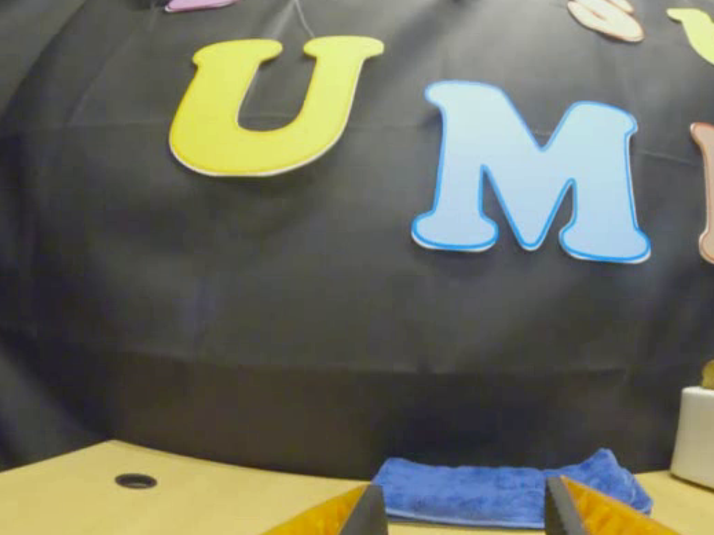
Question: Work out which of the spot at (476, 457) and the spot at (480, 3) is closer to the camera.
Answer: spot at (476, 457)

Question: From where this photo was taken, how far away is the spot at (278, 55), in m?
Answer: 0.717

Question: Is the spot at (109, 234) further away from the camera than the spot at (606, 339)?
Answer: yes

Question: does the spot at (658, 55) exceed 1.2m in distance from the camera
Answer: no

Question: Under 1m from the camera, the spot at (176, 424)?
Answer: yes

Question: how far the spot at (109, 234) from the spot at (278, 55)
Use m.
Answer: 0.456

